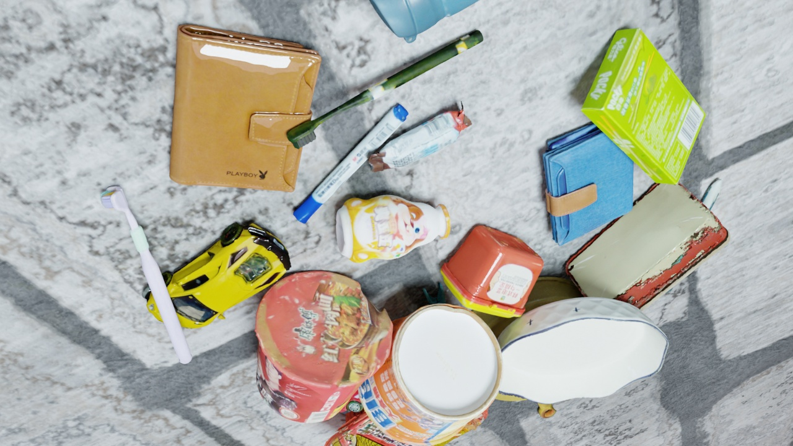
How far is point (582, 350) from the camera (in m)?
0.653
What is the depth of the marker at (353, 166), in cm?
52.5
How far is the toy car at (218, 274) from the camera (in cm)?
55.4
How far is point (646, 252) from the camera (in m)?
0.631
